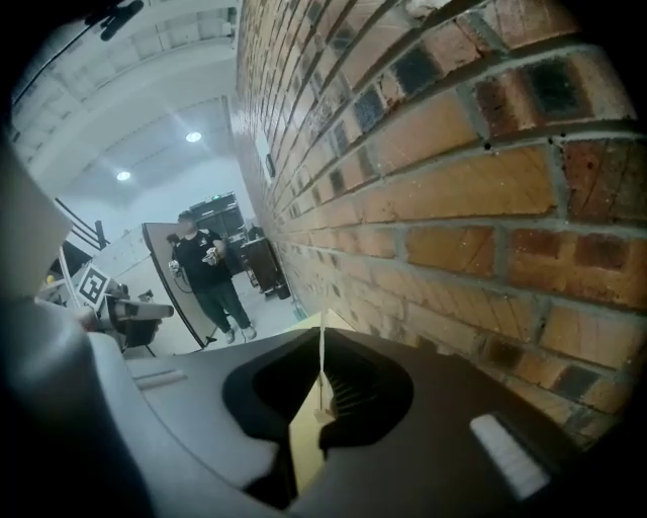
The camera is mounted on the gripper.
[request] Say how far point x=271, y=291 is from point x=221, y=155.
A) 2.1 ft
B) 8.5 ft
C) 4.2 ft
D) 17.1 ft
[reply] D
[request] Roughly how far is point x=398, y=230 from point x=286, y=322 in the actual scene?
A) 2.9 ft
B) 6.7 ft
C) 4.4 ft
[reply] B
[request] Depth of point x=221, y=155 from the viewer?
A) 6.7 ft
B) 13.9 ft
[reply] B
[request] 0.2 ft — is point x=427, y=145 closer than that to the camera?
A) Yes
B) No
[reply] B
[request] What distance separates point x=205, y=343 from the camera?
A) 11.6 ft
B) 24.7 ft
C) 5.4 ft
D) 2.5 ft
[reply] C
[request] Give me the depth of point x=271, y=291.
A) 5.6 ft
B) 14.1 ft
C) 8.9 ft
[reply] C
